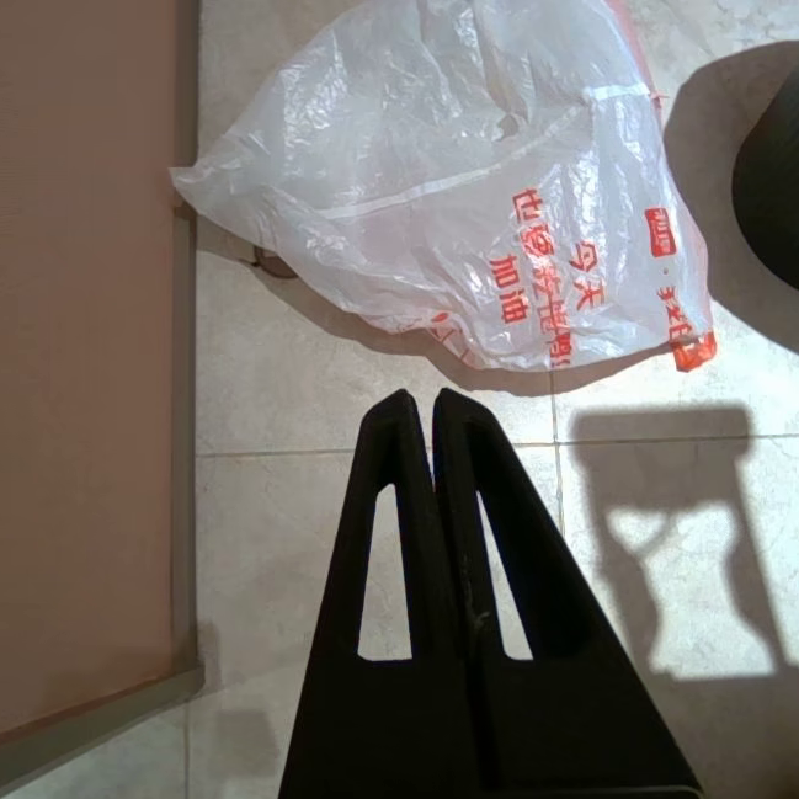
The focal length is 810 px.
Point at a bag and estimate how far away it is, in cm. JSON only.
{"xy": [437, 161], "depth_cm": 65.4}
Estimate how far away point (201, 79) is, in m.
0.756
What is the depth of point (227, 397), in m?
0.688
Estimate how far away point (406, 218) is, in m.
0.633
